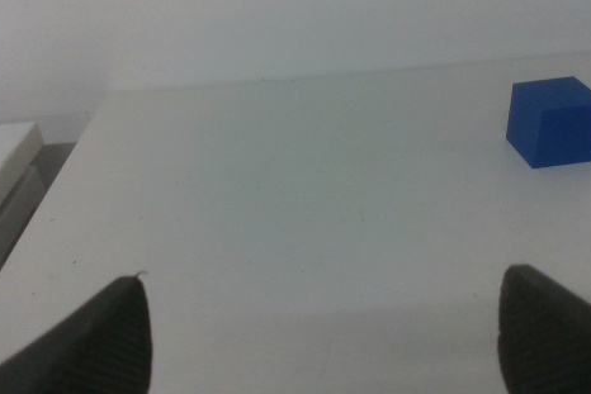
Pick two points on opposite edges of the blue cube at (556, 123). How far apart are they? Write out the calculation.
True size: about 6.7 cm
Opposite edges: (551, 78), (561, 164)
Apparent size = sqrt((561 - 551)^2 + (164 - 78)^2) = 87 px
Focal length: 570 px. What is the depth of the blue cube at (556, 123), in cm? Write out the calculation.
Depth = focal length * true size / apparent size = 570 * 6.7 / 87 = 43.9 cm
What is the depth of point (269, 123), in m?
0.529
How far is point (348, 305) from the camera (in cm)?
33.3
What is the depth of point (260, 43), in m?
0.589
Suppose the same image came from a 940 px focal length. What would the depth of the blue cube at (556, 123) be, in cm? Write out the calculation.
Depth = focal length * true size / apparent size = 940 * 6.7 / 87 = 72.4 cm
